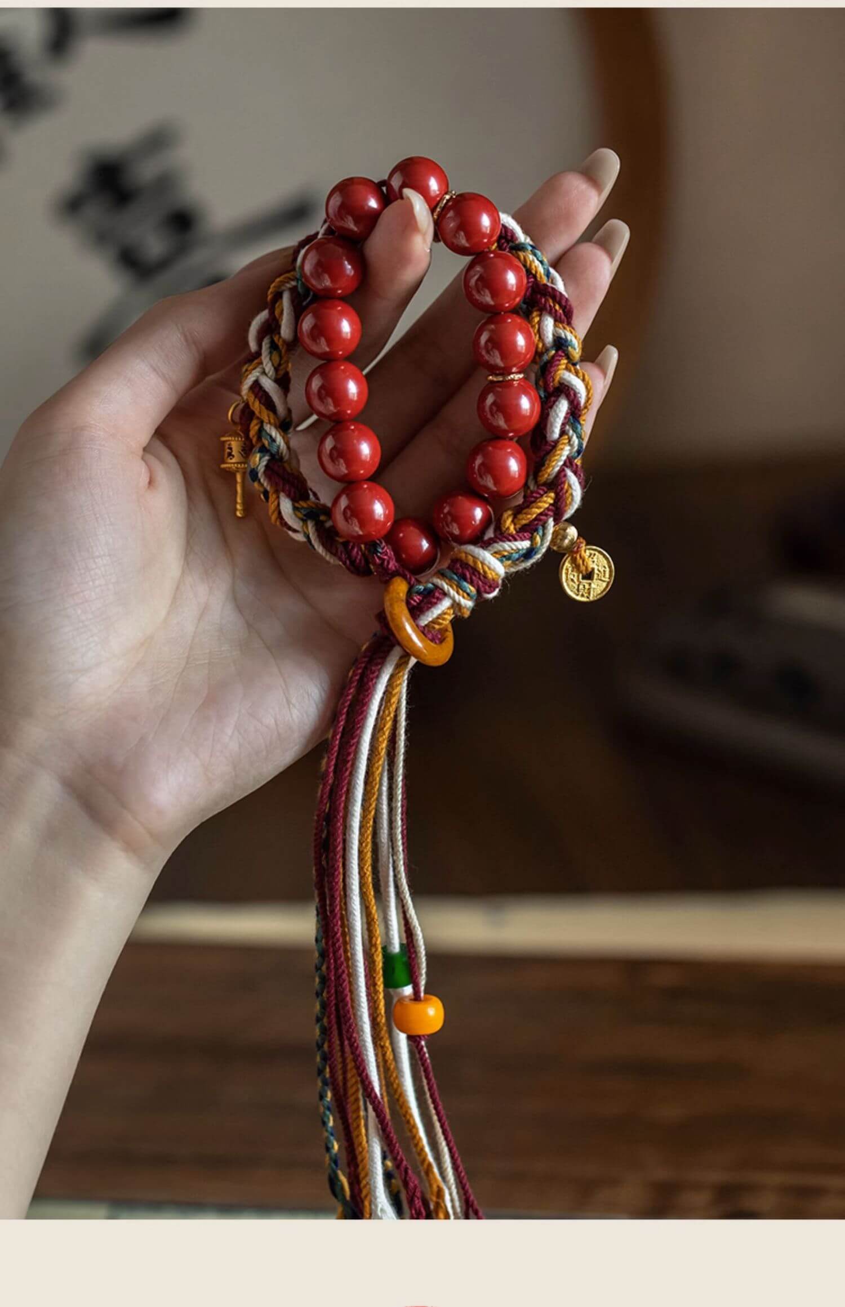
Tell me how far into the scene the amber ring bead at pixel (x=412, y=629) sits, measured from the camera.
a. 35.0 centimetres
b. 21.3 centimetres
c. 13.0 centimetres
a
How far apart, point to point, are the gold prayer wheel charm at pixel (x=236, y=465) and the red bead bracelet at pixel (x=412, y=627)?
a. 9.0 centimetres
b. 3.1 centimetres
c. 5.3 centimetres
c
Along the viewing direction, how far away is the gold prayer wheel charm at pixel (x=236, y=465)?
a. 21.1 centimetres
b. 36.7 centimetres
b
